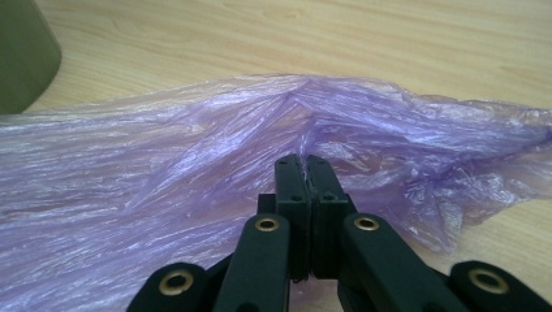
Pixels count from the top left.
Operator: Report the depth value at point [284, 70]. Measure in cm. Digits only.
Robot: 19.1
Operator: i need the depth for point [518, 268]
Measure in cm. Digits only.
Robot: 11.4
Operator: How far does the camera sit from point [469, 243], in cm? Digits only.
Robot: 10.1
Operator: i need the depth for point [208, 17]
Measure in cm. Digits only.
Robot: 23.5
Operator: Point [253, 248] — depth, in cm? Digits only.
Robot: 6.1
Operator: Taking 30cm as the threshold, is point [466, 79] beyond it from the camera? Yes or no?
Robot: no
